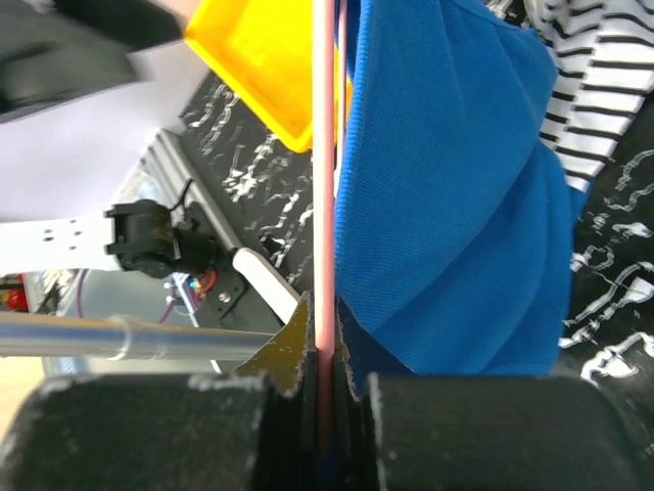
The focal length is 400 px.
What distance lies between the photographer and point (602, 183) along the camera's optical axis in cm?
33.1

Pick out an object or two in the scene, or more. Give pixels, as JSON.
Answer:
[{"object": "pink hanger", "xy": [324, 153]}]

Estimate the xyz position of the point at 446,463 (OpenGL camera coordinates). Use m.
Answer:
(0.009, -0.016, -0.030)

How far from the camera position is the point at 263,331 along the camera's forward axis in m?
0.512

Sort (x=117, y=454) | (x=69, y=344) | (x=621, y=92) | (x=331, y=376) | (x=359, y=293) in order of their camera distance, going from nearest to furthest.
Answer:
(x=117, y=454), (x=331, y=376), (x=359, y=293), (x=69, y=344), (x=621, y=92)

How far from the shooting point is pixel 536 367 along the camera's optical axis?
12.15 inches

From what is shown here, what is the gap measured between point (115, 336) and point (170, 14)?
195 millimetres

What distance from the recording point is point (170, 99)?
722 mm

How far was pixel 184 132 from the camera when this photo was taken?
0.718 meters

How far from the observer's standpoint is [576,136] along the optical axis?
0.328 meters

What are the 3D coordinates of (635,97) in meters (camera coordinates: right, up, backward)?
(0.234, 0.117, -0.304)

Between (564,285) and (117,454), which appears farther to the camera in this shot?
(564,285)

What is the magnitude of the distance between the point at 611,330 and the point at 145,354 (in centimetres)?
34.2

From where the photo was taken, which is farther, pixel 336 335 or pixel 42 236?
pixel 42 236

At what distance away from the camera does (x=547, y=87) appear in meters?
0.308

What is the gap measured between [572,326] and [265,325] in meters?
0.341

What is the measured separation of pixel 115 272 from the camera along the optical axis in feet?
2.488

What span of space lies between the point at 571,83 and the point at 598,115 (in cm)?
3.4
